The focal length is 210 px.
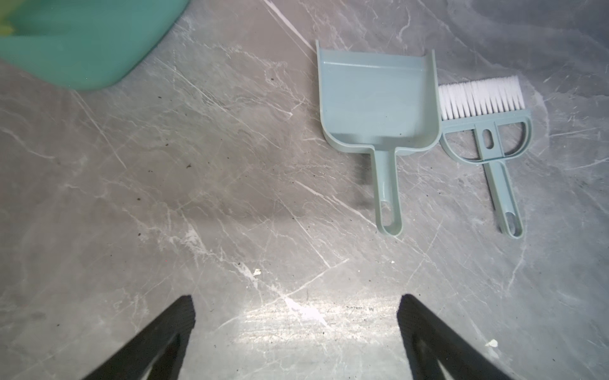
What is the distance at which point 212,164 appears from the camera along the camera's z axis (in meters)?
0.21

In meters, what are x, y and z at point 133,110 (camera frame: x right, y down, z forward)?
(-0.163, -0.071, 0.212)

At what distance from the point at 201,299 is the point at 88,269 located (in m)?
0.10

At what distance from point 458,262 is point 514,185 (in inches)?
4.11

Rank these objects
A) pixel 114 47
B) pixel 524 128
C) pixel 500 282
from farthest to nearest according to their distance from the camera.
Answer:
pixel 524 128, pixel 500 282, pixel 114 47

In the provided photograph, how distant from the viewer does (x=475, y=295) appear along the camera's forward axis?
0.722 feet

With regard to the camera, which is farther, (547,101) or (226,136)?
(547,101)

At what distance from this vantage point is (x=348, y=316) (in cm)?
20.8

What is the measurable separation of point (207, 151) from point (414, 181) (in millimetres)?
217

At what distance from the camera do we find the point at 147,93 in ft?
0.71

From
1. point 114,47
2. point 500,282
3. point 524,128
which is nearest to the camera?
point 114,47

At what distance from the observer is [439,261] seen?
0.723 ft

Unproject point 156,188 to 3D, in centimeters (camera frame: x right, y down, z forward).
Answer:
(-13.6, 0.2, 20.7)

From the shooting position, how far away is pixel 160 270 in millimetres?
200

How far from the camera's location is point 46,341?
18.7 centimetres

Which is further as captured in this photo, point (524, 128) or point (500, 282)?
point (524, 128)

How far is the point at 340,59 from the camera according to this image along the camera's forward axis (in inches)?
9.22

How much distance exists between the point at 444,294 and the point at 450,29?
0.916 feet

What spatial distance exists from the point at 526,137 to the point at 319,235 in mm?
258

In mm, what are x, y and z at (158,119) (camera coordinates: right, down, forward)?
(-139, -63, 213)

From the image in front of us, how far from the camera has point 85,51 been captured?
167 mm

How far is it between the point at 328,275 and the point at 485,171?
20.3 centimetres

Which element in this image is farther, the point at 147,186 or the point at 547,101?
the point at 547,101
